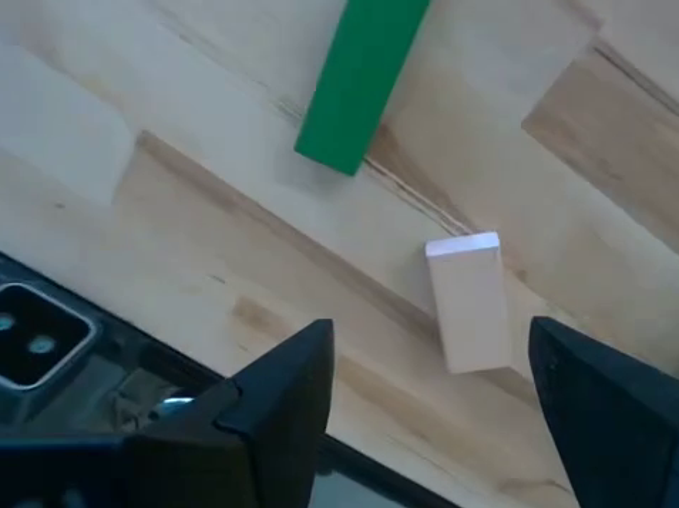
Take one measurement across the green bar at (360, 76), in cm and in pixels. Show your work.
Real size ~ 2.4 cm
Opposite edges: (327, 62), (391, 89)
Size in pixels = sqrt((391 - 327)**2 + (89 - 62)**2) = 69 px
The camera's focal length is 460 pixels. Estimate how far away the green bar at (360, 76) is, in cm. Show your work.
Distance from the camera = focal length * real size / size in pixels = 460 * 2.4 / 69 = 16.0 cm
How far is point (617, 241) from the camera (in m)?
0.19
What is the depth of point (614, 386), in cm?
7.3
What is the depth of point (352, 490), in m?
0.26
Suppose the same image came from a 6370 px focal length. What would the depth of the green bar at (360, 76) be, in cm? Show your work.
Distance from the camera = focal length * real size / size in pixels = 6370 * 2.4 / 69 = 221.6 cm
